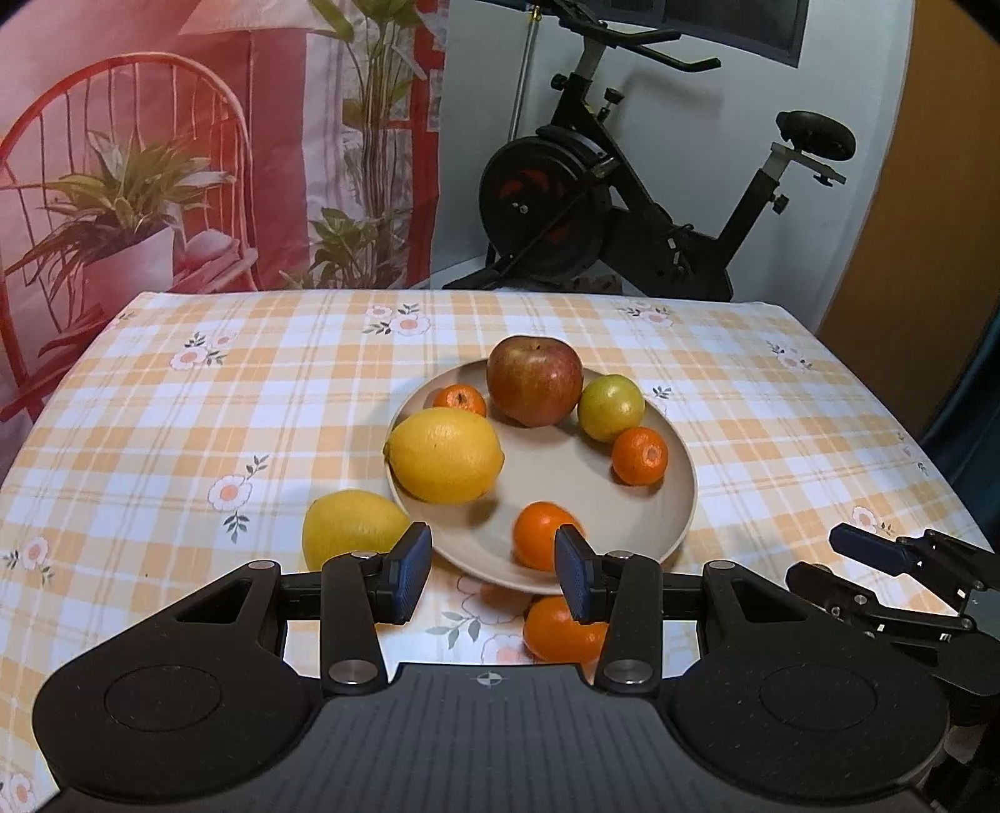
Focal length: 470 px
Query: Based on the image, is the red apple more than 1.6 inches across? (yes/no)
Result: Yes
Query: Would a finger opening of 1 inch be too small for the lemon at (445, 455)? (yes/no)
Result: Yes
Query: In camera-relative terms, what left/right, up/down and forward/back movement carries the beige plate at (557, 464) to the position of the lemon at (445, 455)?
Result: 2.7 inches to the left, 0.4 inches up, 2.4 inches back
